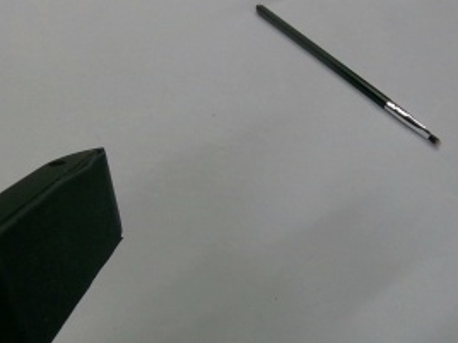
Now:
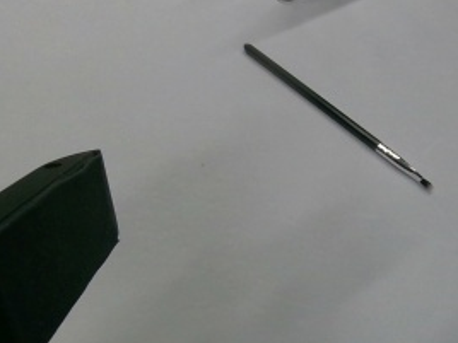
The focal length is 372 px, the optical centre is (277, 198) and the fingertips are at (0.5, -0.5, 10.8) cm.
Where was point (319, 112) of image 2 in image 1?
[330, 71]
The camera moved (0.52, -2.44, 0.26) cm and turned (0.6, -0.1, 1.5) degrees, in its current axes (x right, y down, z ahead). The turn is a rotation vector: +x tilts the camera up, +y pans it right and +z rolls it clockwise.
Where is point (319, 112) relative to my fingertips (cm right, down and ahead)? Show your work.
Match in image 1: (330, 71)
Lens distortion: small
With the camera's turn undone = (330, 71) rotated by (-0.6, 0.1, -1.5) degrees = (327, 74)
Parallax in y = 74 − 112 = -38 px
Pixels from centre = 74 − 198 = -124 px
Depth = (focal length × move down − pixels from centre × move ahead) ÷ parallax = (372 × (-2.44) − (-124) × 0.26) ÷ (-38) = (-907.68 − (-32.24)) ÷ (-38) = -875.44 ÷ (-38) = 23.0 cm
Right of the camera = (x − centre x) × depth ÷ focal length = (319 − 277) × 23.0 ÷ 372 = 2.6 cm
Down from the camera = (y − centre y) × depth ÷ focal length = (112 − 198) × 23.0 ÷ 372 = -5.3 cm
From the fingertips = (right, down, depth) − fingertips = (2.6, -5.3, 23.0) − (0.5, -0.5, 10.8) = (2.1, -4.8, 12.2) cm
If I closed now, would that point be between the fingertips? no
